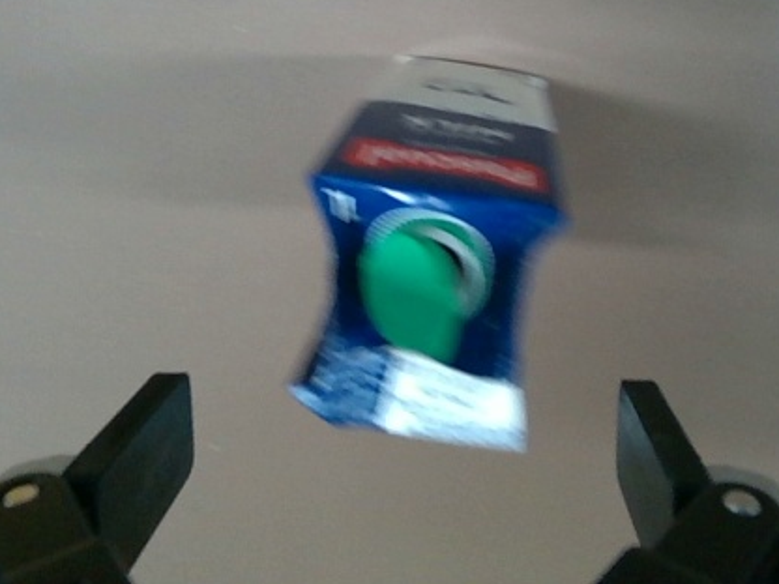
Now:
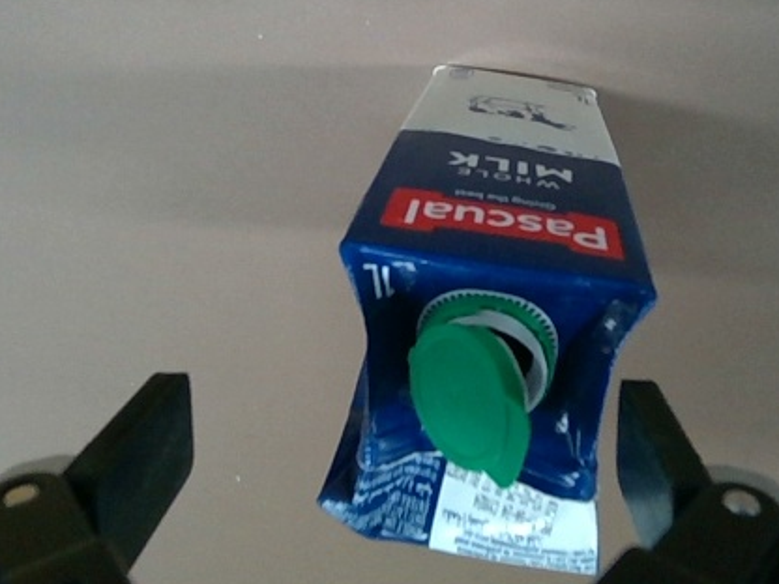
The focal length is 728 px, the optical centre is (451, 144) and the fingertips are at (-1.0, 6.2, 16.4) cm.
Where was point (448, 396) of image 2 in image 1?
[394, 290]
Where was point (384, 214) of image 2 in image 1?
[347, 156]
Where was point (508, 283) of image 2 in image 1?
[450, 208]
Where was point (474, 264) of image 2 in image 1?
[422, 194]
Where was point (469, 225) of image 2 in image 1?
[419, 166]
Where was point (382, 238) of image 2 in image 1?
[344, 173]
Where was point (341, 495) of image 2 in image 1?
[311, 386]
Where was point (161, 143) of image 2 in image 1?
[148, 128]
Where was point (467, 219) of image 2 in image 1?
[417, 162]
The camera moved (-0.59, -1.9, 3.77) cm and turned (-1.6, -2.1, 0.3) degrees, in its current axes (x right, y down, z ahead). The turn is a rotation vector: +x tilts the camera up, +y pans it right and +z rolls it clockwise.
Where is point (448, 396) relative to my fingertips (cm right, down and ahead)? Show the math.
Same point in image 1: (394, 290)
Lens distortion: small
Without the rotation = (394, 290) rotated by (1.6, 2.1, -0.3) degrees = (422, 269)
Disparity in y = 269 - 396 = -127 px
Pixels from centre = 269 - 144 = 125 px
Depth = (focal length * move down - pixels from centre * move ahead) / disparity = (728 * (-1.9) - 125 * 3.77) / (-127) = (-1383.2 - 471.25) / (-127) = -1854.45 / (-127) = 14.6 cm
Right of the camera = (x - centre x) * depth / focal length = (448 - 451) * 14.6 / 728 = -0.1 cm
Down from the camera = (y - centre y) * depth / focal length = (396 - 144) * 14.6 / 728 = 5.1 cm
From the fingertips = (right, down, depth) - fingertips = (-0.1, 5.1, 14.6) - (-1.0, 6.2, 16.4) = (0.9, -1.1, -1.8) cm
Would the fingertips close on that exact spot? maybe
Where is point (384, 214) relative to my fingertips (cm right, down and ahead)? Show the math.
Same point in image 1: (347, 156)
Lens distortion: small
Without the rotation = (347, 156) rotated by (1.6, 2.1, -0.3) degrees = (374, 136)
Disparity in y = 136 - 214 = -78 px
Pixels from centre = 136 - 144 = -8 px
Depth = (focal length * move down - pixels from centre * move ahead) / disparity = (728 * (-1.9) - (-8) * 3.77) / (-78) = (-1383.2 - (-30.16)) / (-78) = -1353.04 / (-78) = 17.3 cm
Right of the camera = (x - centre x) * depth / focal length = (384 - 451) * 17.3 / 728 = -1.6 cm
Down from the camera = (y - centre y) * depth / focal length = (214 - 144) * 17.3 / 728 = 1.7 cm
From the fingertips = (right, down, depth) - fingertips = (-1.6, 1.7, 17.3) - (-1.0, 6.2, 16.4) = (-0.6, -4.5, 0.9) cm
Would the fingertips close on that exact spot? no
